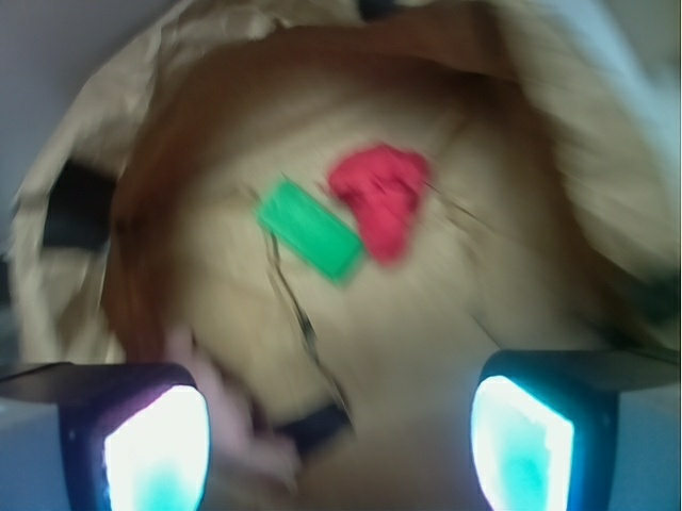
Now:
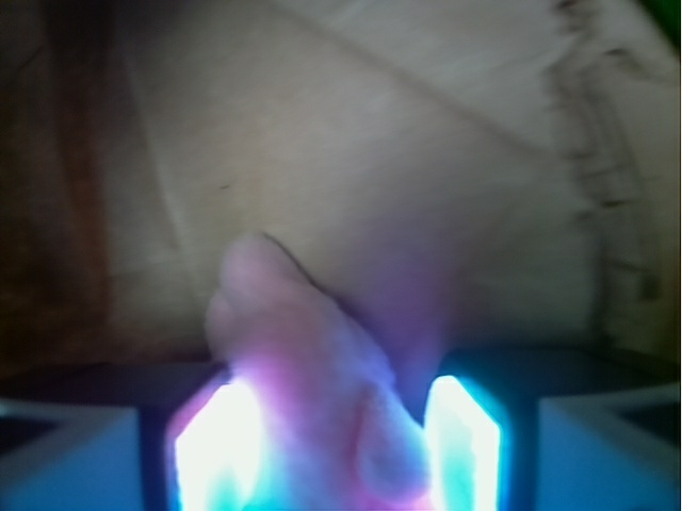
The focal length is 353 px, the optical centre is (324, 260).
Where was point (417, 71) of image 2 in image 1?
[235, 279]
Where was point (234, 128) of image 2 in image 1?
[186, 300]
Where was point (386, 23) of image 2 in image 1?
[225, 267]
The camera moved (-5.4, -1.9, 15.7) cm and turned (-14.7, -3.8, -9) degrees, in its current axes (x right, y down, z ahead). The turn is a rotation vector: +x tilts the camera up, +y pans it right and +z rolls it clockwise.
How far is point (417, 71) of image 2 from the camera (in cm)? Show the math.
In image 1: (235, 279)
Lens distortion: small
With the camera's turn undone = (235, 279) rotated by (14.7, 3.8, 9) degrees = (263, 176)
Shift in x = 263 - 417 = -154 px
Pixels from centre = 263 - 324 = -61 px
Depth = (focal length * move right - pixels from centre * move ahead) / shift = (353 * (-5.4) - (-61) * 15.7) / (-154) = (-1906.2 - (-957.7)) / (-154) = -948.5 / (-154) = 6.2 cm
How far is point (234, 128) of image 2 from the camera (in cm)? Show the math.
In image 1: (186, 300)
Lens distortion: small
With the camera's turn undone = (186, 300) rotated by (14.7, 3.8, 9) degrees = (214, 189)
Shift in y = 189 - 128 = 61 px
Pixels from centre = 189 - 260 = -71 px
Depth = (focal length * move down - pixels from centre * move ahead) / shift = (353 * (-1.9) - (-71) * 15.7) / 61 = (-670.7 - (-1114.7)) / 61 = 444 / 61 = 7.3 cm
